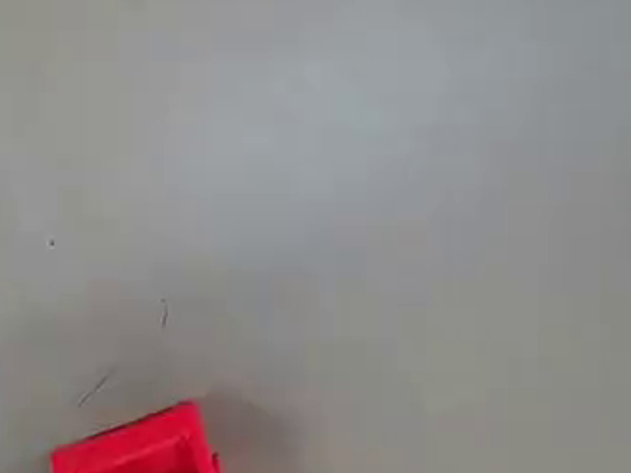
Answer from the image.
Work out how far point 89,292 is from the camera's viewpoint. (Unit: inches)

That's 21.3 inches.

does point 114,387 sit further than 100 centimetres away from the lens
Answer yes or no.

no

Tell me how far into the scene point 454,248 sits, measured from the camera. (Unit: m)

I'd say 0.575 metres.

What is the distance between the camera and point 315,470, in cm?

57.0 centimetres.

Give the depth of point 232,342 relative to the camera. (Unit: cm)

About 55.6 centimetres.

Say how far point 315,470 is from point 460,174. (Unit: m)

0.250 metres

